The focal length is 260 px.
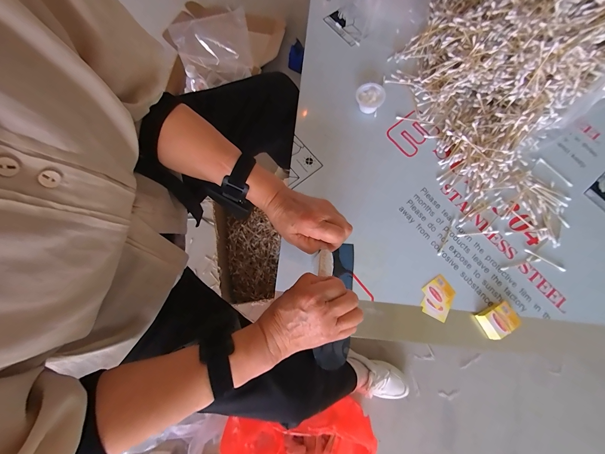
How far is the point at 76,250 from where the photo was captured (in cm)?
19.7

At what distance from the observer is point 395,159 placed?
48.9cm

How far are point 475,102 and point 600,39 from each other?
0.526 ft

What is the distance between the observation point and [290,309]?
29.8 centimetres

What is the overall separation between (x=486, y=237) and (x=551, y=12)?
356 millimetres

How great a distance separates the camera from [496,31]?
433 millimetres

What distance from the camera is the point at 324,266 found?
0.362 meters

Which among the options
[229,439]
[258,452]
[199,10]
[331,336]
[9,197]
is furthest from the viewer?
[199,10]

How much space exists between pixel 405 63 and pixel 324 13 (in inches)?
8.33

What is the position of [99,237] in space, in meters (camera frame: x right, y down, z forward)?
(-0.169, 0.009, 0.217)

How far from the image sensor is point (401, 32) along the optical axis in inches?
21.24

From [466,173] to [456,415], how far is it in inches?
30.73

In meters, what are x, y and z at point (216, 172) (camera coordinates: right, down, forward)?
(-0.110, -0.070, 0.334)

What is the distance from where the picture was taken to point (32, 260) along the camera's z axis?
6.70 inches

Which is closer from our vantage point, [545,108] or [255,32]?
[545,108]

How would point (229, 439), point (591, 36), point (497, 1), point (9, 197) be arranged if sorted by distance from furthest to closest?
point (229, 439) → point (497, 1) → point (591, 36) → point (9, 197)

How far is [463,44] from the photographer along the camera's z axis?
469 mm

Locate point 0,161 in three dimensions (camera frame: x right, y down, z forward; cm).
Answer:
(-18.2, -3.9, 15.7)

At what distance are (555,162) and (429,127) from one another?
9.57 inches

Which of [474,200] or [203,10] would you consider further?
[203,10]

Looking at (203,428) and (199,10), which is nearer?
(203,428)

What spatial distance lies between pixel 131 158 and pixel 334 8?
57.0 centimetres

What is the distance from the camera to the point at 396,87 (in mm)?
522
